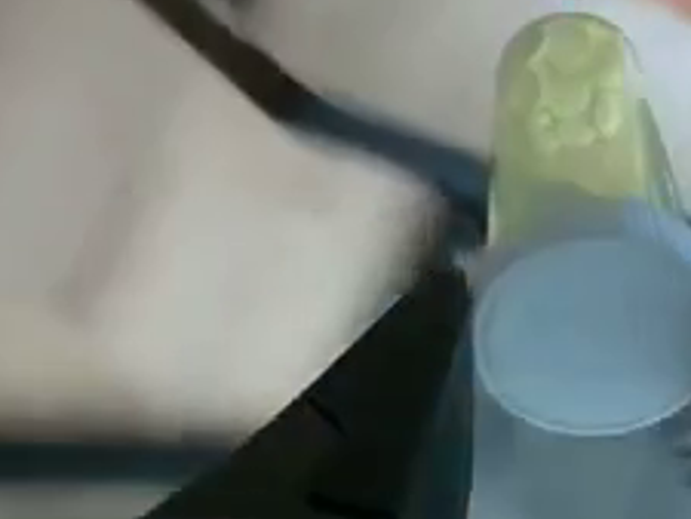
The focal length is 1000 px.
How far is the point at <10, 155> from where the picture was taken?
Roughly 37.7 cm

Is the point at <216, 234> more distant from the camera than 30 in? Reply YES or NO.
NO

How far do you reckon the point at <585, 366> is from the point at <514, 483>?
Roughly 172.3 cm

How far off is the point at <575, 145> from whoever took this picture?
Roughly 11.2 cm

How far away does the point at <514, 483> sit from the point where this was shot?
Roughly 176.1 cm

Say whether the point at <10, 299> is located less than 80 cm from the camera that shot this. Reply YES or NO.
YES

